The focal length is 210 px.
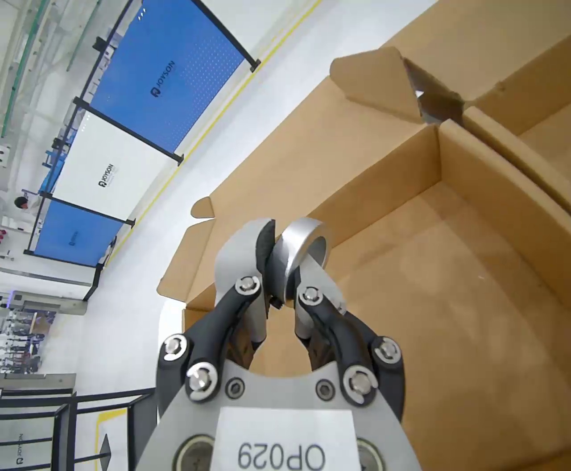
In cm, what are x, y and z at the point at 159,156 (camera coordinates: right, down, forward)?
(-144.9, -101.4, 256.7)

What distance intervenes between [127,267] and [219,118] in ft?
7.055

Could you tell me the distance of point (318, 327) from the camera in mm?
81

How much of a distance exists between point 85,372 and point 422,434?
398.1cm

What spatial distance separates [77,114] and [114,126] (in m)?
0.367

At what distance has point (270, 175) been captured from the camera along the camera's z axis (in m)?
0.322

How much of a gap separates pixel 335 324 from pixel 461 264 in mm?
150

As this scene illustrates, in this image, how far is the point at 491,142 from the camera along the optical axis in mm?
122

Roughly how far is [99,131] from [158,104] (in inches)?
27.19

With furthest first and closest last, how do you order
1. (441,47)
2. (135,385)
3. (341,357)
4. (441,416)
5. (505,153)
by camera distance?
1. (135,385)
2. (441,47)
3. (441,416)
4. (505,153)
5. (341,357)

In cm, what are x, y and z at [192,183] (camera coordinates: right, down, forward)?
(-89.1, -58.5, 221.8)

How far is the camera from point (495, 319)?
13.8cm

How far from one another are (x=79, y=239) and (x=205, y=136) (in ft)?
7.908

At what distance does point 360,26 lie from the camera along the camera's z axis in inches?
52.07

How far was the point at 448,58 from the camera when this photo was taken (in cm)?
18.4

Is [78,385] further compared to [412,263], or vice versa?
[78,385]

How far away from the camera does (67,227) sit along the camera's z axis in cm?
272.1

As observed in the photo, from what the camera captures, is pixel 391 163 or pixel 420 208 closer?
pixel 391 163

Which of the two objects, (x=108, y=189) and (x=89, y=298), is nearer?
(x=108, y=189)

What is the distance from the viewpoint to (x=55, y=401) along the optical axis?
702mm

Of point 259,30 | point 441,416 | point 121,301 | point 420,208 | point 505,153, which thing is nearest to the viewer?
point 505,153

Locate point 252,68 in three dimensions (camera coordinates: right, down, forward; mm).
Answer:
(-261, -1789, 2157)

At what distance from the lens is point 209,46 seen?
6.425 ft
